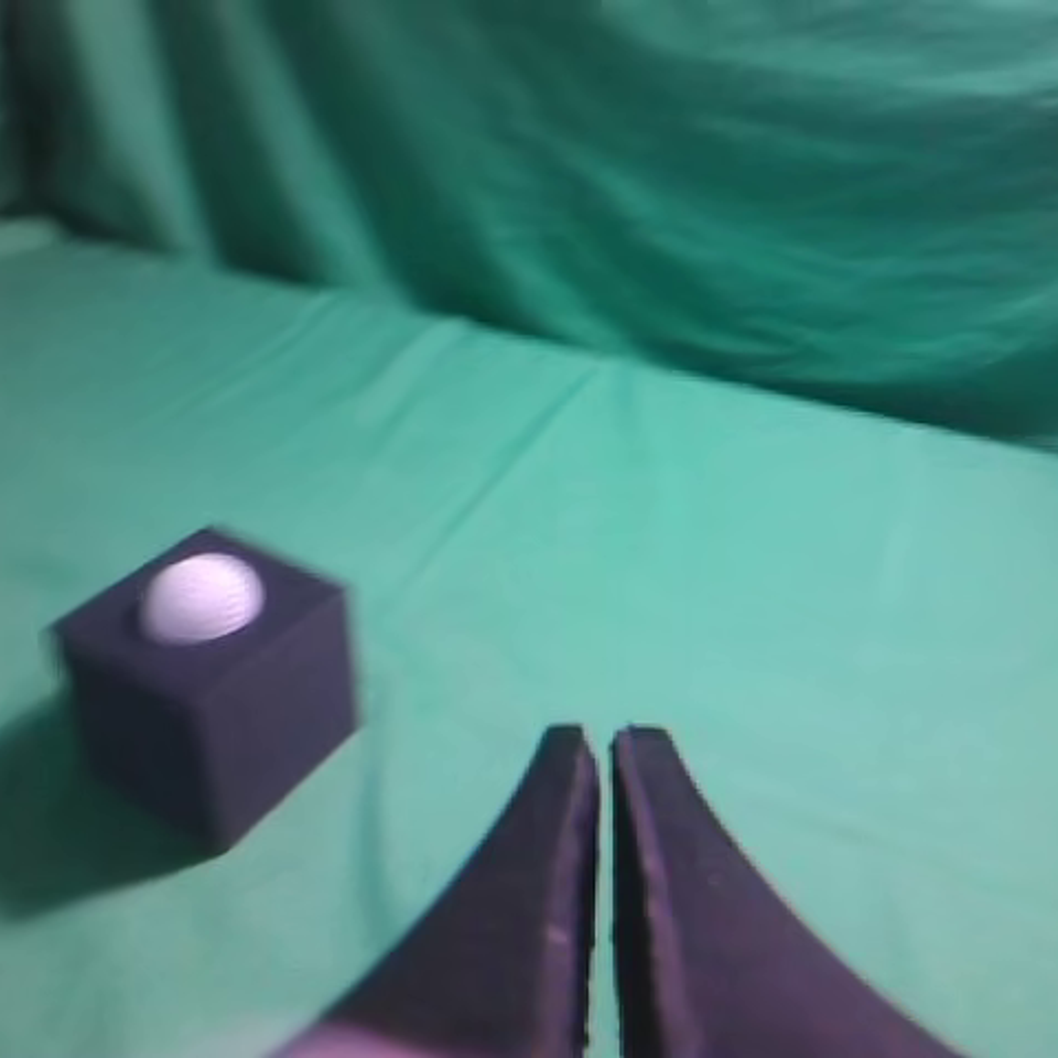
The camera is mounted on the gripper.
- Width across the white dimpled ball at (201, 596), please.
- Just about 4.6 centimeters.
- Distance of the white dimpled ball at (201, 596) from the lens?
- About 41.5 centimeters.
